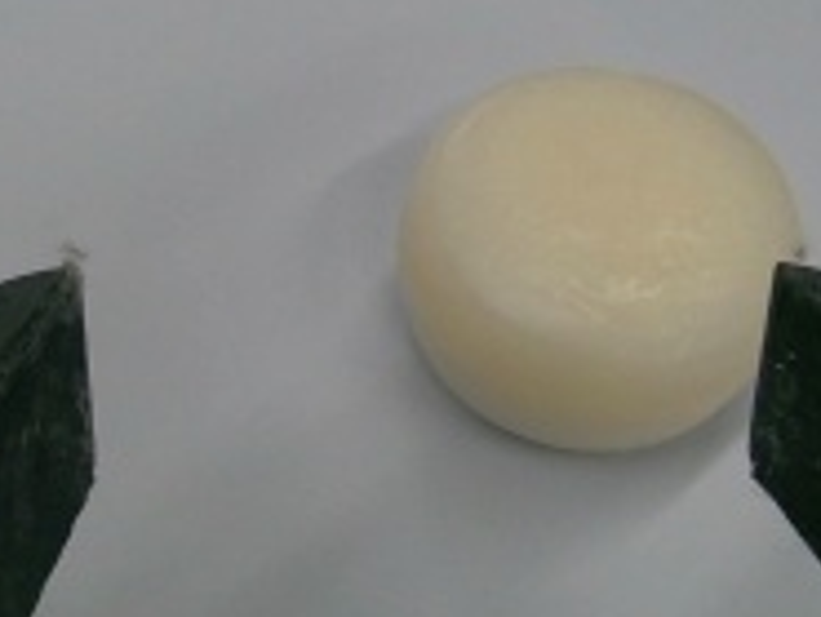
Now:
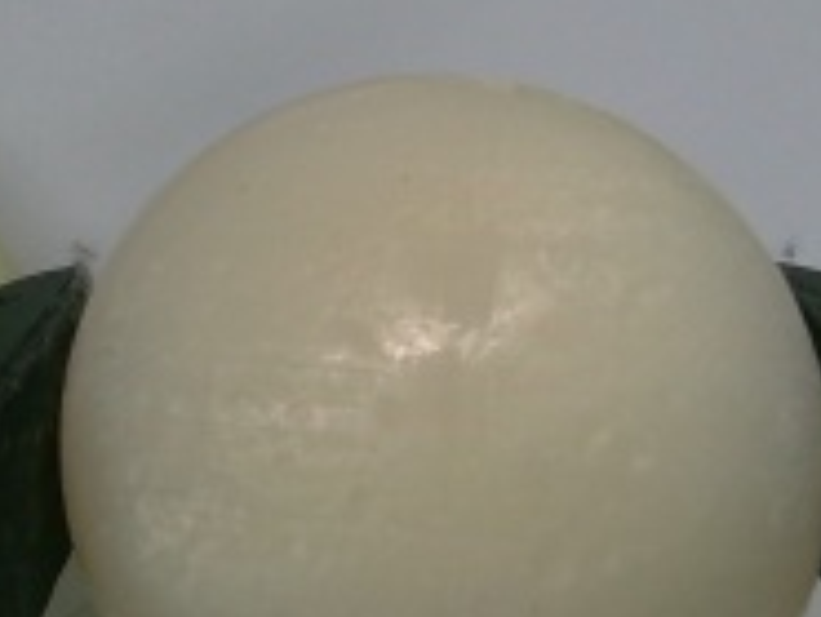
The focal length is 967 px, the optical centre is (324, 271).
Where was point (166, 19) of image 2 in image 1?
out of view
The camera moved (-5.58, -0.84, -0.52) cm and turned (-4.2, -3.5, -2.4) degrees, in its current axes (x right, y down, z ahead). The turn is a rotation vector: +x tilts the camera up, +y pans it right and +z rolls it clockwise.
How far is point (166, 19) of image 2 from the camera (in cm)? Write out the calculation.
Same point in image 1: out of view, so can't triangulate
Depth by eye ~ 23.0 cm
